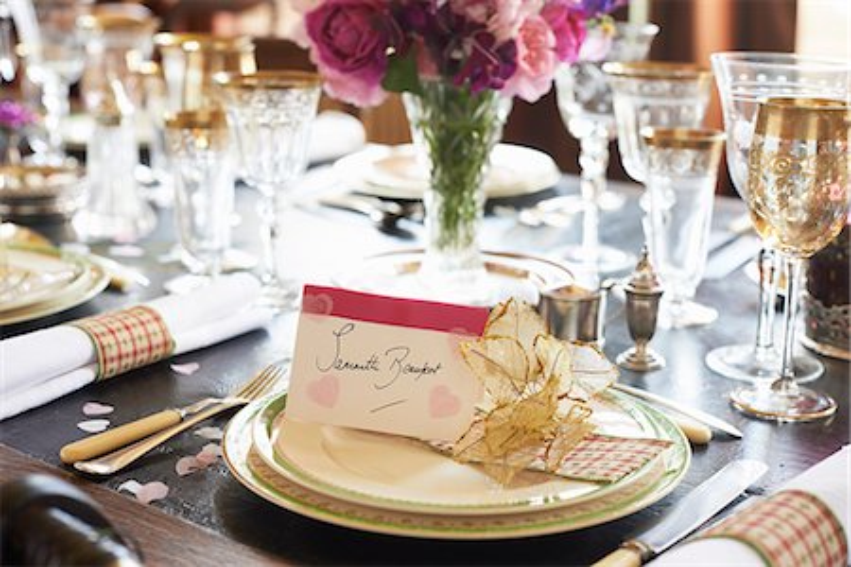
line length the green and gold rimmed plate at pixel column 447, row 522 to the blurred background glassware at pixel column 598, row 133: 2 ft
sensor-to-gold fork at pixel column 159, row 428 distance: 4 ft
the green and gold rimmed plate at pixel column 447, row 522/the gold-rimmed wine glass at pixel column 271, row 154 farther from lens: The gold-rimmed wine glass
